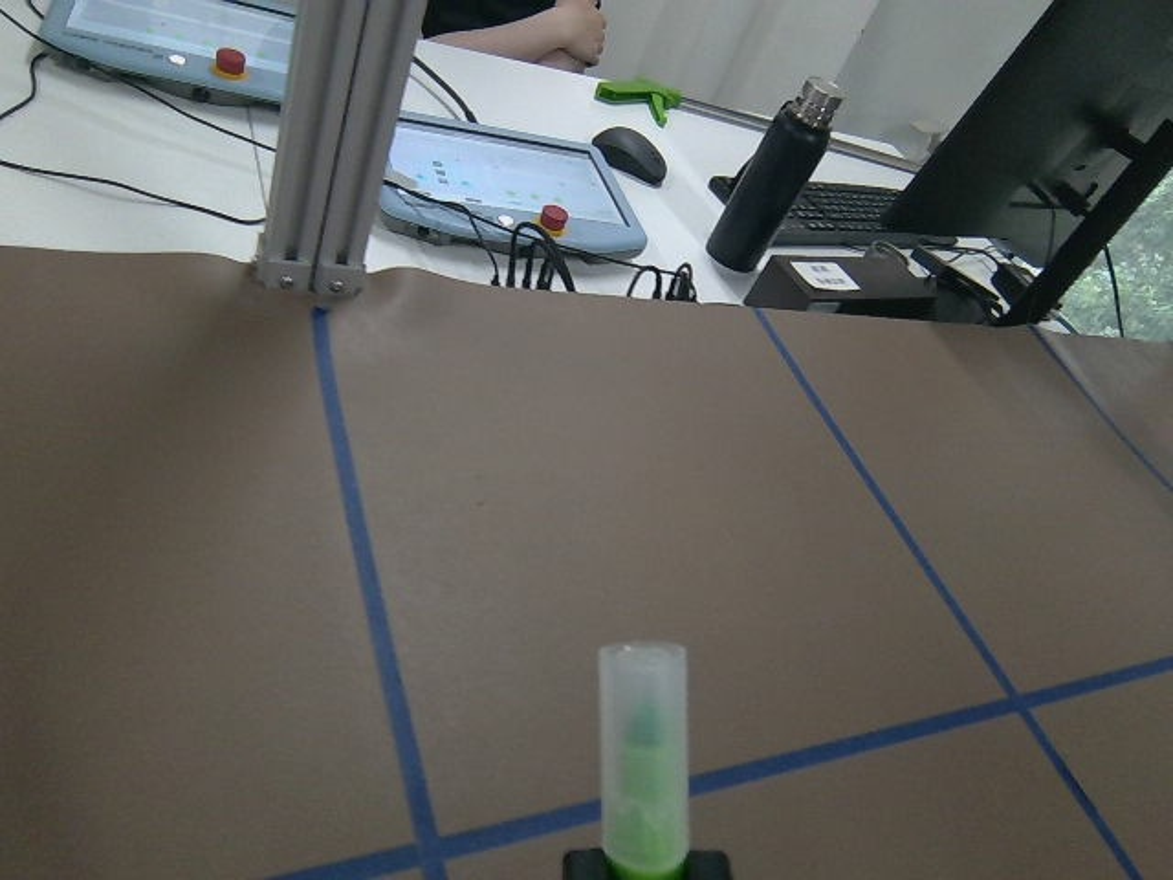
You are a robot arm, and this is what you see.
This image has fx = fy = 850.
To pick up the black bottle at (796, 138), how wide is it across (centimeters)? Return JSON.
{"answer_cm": 6.5}
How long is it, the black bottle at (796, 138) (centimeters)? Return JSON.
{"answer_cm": 22.9}
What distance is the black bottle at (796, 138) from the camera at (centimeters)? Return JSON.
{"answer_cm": 94.1}
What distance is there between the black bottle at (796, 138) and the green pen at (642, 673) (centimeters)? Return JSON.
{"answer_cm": 90.1}
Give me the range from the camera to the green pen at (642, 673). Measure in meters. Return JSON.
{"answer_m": 0.155}
